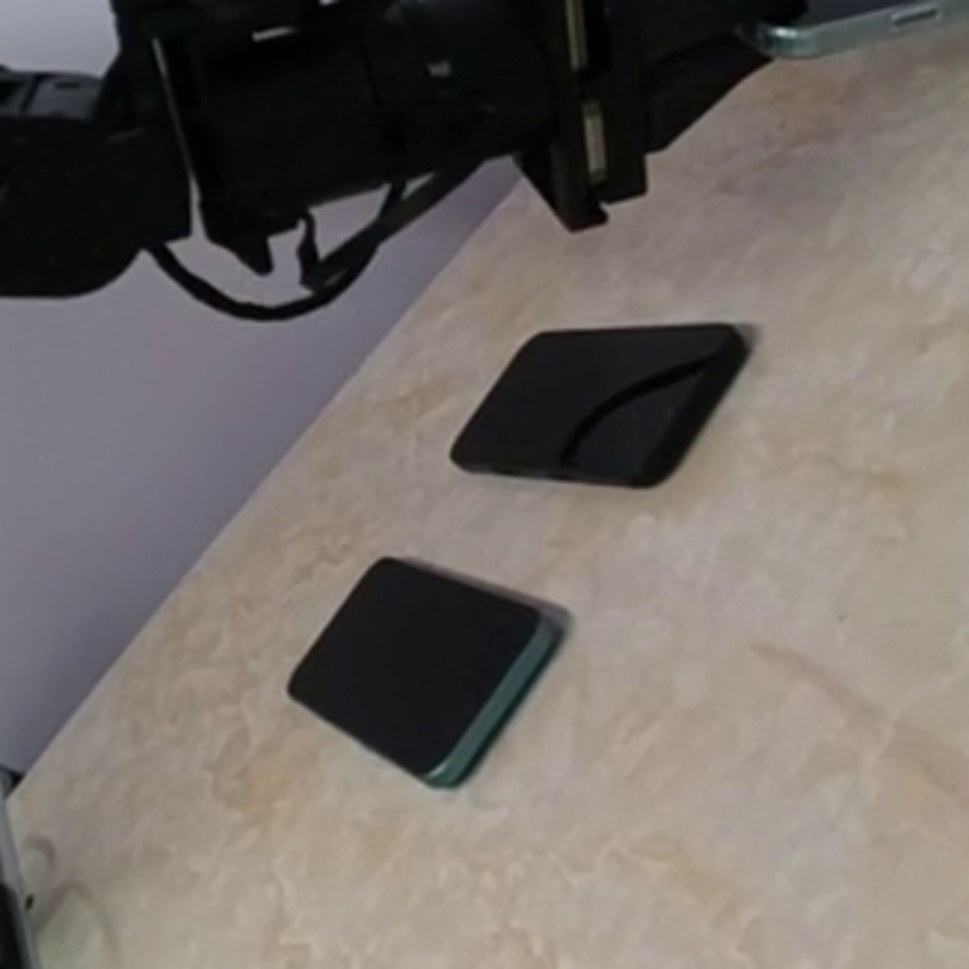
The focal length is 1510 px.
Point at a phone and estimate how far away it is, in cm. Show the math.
Position in the image: (428, 659)
Opposite edges: (368, 746), (475, 586)
Span in pixels = √((475 - 368)² + (746 - 586)²) = 192 px
True span ≈ 7.0 cm
Depth = focal length · true span / span in pixels = 1510 · 7.0 / 192 = 55.1 cm
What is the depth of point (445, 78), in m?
0.447
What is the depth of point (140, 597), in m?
0.820
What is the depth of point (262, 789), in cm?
59.5
